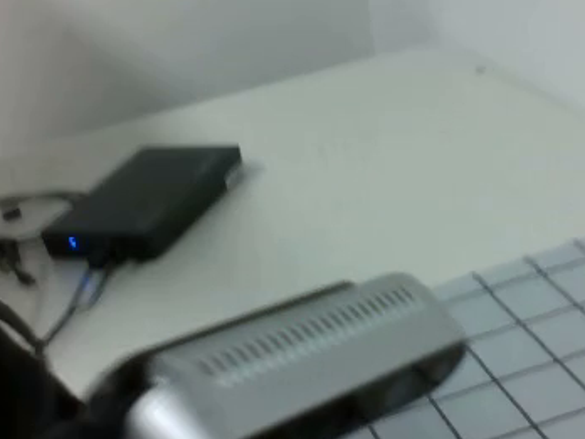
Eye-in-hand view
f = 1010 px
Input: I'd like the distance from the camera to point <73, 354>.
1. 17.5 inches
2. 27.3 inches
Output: 2
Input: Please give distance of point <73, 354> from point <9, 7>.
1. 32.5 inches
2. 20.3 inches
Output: 2
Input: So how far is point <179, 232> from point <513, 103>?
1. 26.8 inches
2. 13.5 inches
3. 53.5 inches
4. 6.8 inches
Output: 2
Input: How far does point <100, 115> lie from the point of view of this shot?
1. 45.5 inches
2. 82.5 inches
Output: 1
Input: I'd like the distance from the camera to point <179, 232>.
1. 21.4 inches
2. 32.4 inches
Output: 2
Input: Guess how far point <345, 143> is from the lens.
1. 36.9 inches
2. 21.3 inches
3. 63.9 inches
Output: 1
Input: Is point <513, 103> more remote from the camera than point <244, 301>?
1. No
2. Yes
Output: 2
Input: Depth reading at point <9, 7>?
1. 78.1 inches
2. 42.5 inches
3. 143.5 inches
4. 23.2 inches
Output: 2
